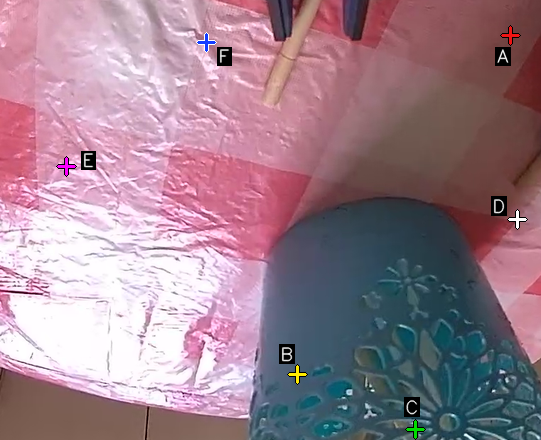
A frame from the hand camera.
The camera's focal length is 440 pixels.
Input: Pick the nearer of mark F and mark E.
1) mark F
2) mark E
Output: 1)
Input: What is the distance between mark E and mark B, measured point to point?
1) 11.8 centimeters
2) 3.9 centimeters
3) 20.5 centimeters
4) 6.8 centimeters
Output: 1)
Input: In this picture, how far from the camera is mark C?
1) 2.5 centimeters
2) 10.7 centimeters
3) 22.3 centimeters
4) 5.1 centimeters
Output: 2)
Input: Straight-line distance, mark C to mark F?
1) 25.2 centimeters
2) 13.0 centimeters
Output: 2)
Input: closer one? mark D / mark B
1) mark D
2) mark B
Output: 2)
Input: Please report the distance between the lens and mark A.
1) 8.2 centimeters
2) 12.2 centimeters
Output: 2)
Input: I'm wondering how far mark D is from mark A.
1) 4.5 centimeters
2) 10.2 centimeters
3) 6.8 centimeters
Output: 2)
